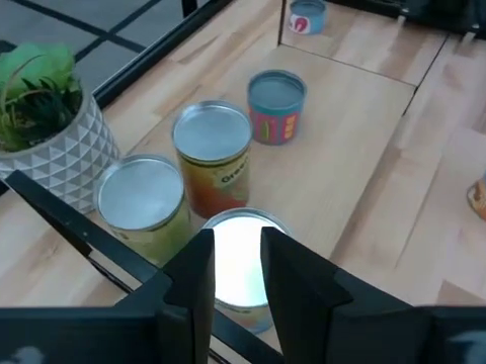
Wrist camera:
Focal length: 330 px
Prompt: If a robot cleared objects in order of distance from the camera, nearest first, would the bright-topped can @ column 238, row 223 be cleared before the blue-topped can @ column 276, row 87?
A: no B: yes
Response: B

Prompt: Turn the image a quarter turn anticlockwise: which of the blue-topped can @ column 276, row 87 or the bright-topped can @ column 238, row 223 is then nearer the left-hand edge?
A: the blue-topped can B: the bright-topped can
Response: A

